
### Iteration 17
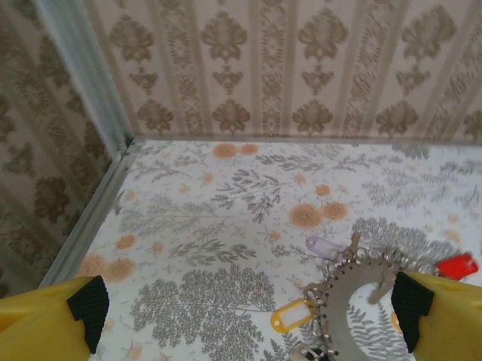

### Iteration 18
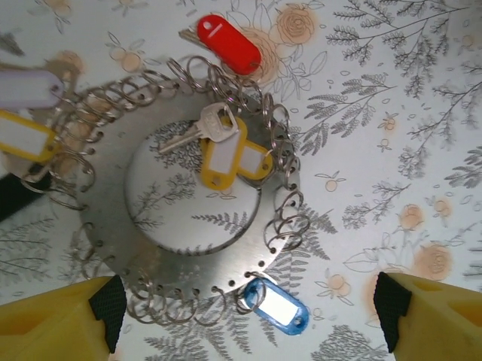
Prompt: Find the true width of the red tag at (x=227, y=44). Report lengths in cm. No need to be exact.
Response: Something like 2 cm.

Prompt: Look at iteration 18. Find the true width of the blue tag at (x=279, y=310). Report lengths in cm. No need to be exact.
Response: I'd estimate 2 cm.

